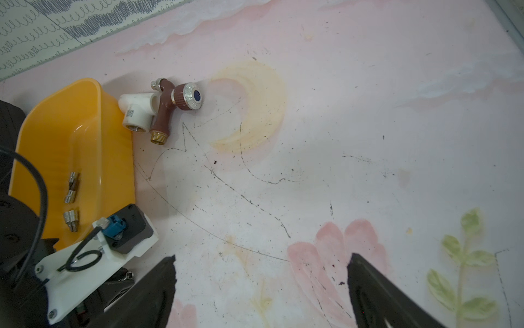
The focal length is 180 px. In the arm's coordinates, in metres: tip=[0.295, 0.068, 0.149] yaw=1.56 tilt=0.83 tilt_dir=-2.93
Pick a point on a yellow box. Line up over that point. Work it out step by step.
Yellow box: pixel (73, 135)
Where the gripper would land: (286, 245)
Offset right in the picture ≈ -0.397 m
Offset up in the picture ≈ 0.172 m
Picture right, in the arm's axes = (cos(yaw), sin(yaw)) = (cos(1.56), sin(1.56)) = (0.011, 1.000)
Picture up, in the arm's axes = (-sin(yaw), cos(yaw)) = (-1.000, 0.011)
Move = offset right · picture right + offset up · picture up = -0.397 · (0.011, 1.000) + 0.172 · (-1.000, 0.011) = (-0.176, -0.395) m
New position = tip + move = (0.295, 0.068) + (-0.176, -0.395) = (0.119, -0.327) m
Length of the move = √((-0.176)² + (-0.395)²) = 0.432 m
Lined up already (within 0.02 m)? 0.432 ≥ 0.02, so no
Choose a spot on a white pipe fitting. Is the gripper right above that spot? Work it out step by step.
White pipe fitting: pixel (139, 105)
Where the gripper would land: (286, 245)
Offset right in the picture ≈ -0.221 m
Offset up in the picture ≈ 0.190 m
Picture right, in the arm's axes = (cos(yaw), sin(yaw)) = (cos(1.56), sin(1.56)) = (0.011, 1.000)
Picture up, in the arm's axes = (-sin(yaw), cos(yaw)) = (-1.000, 0.011)
Move = offset right · picture right + offset up · picture up = -0.221 · (0.011, 1.000) + 0.190 · (-1.000, 0.011) = (-0.192, -0.219) m
New position = tip + move = (0.295, 0.068) + (-0.192, -0.219) = (0.103, -0.151) m
Length of the move = √((-0.192)² + (-0.219)²) = 0.291 m
Lined up (within 0.02 m)? 0.291 ≥ 0.02, so no
